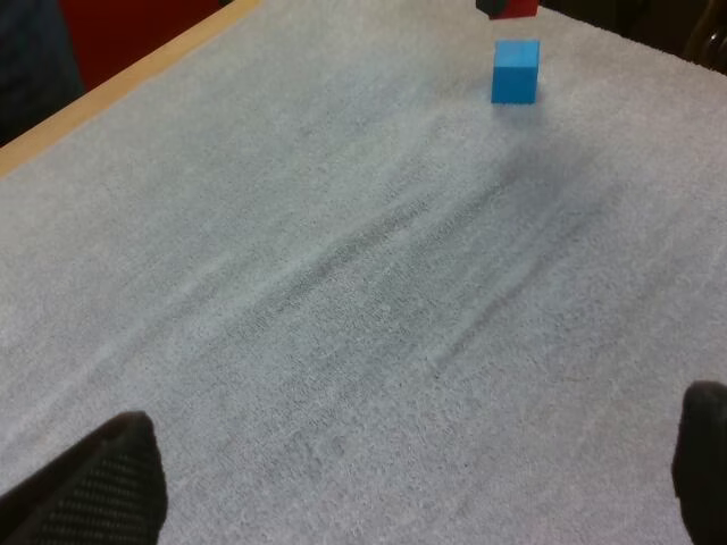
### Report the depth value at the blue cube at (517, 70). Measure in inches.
About 23.9 in

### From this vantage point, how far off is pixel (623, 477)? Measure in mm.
About 416 mm

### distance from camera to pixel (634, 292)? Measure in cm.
About 49.7 cm

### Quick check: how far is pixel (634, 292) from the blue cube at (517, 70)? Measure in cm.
About 23.0 cm

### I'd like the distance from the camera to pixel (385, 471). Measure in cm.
About 43.1 cm

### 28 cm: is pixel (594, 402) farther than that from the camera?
Yes

